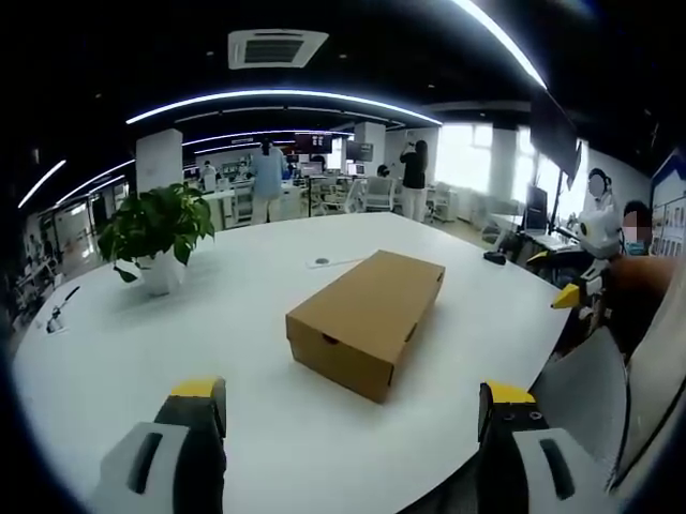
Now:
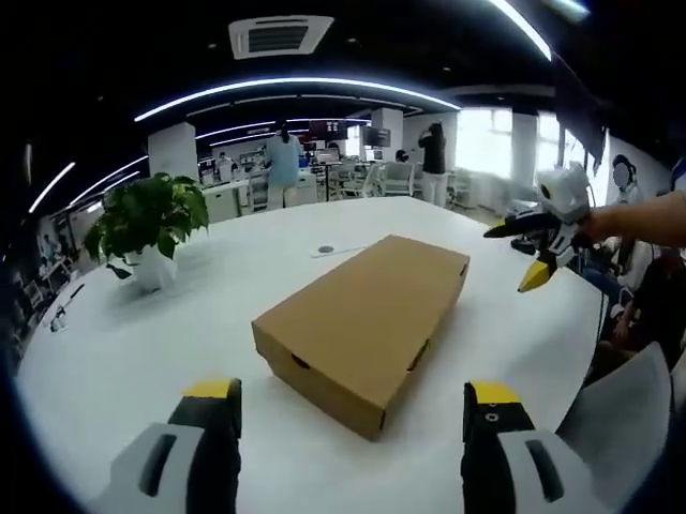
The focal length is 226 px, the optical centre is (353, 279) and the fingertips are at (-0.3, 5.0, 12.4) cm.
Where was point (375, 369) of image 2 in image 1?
[382, 341]
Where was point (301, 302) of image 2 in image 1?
[321, 301]
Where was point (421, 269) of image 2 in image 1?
[407, 277]
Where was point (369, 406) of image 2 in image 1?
[380, 363]
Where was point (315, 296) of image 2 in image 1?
[331, 296]
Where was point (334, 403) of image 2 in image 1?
[351, 370]
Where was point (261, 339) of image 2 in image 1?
[293, 327]
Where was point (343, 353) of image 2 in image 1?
[359, 332]
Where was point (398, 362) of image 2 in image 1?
[397, 336]
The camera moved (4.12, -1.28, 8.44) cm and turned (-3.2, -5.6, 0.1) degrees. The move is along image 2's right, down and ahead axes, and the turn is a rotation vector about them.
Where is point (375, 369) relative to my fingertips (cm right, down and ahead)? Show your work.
Same point in image 1: (382, 341)
Lens distortion: small
Without the rotation = (382, 341) rotated by (3.2, 5.6, -0.1) degrees = (404, 328)
Shift in y = 328 - 369 = -41 px
Pixels from centre = 328 - 279 = 49 px
Depth = (focal length * move down - pixels from centre * move ahead) / shift = (226 * (-1.28) - 49 * 8.44) / (-41) = (-289.28 - 413.56) / (-41) = -702.84 / (-41) = 17.1 cm
Right of the camera: about 1.8 cm
Down from the camera: about 7.3 cm
From the fingertips = (right, down, depth) - fingertips = (1.8, 7.3, 17.1) - (-0.3, 5.0, 12.4) = (2.1, 2.3, 4.7) cm
Between the fingers? no
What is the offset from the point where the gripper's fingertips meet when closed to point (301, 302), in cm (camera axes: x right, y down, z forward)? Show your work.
Same point in image 1: (321, 301)
Lens distortion: small
Without the rotation = (321, 301) rotated by (3.2, 5.6, -0.1) degrees = (343, 288)
Shift in x = 343 - 301 = 42 px
Pixels from centre = 343 - 353 = -10 px
Depth = (focal length * move right - pixels from centre * move ahead) / shift = (226 * 4.12 - (-10) * 8.44) / 42 = (931.12 - (-84.4)) / 42 = 1015.52 / 42 = 24.2 cm
Right of the camera: about -5.7 cm
Down from the camera: about 2.6 cm
From the fingertips = (right, down, depth) - fingertips = (-5.7, 2.6, 24.2) - (-0.3, 5.0, 12.4) = (-5.4, -2.4, 11.8) cm
Between the fingers? no
